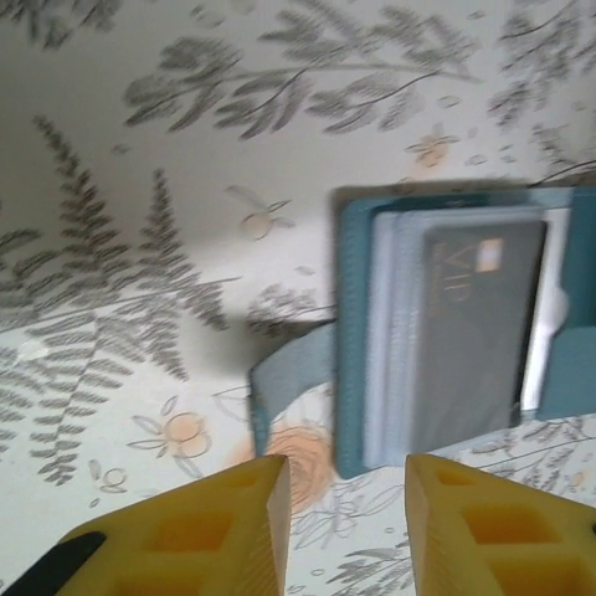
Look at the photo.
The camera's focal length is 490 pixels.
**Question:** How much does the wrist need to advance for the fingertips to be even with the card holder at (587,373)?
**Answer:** 103 millimetres

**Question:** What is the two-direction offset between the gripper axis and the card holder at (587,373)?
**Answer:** 104 millimetres to the right; 47 millimetres down

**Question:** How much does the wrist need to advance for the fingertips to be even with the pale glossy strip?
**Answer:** 98 millimetres

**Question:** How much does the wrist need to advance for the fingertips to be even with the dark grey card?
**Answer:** 84 millimetres

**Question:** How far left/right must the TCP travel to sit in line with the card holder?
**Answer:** 104 millimetres to the right

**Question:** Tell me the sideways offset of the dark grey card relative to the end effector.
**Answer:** 48 millimetres to the right

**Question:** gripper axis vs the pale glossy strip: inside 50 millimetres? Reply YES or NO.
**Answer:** NO

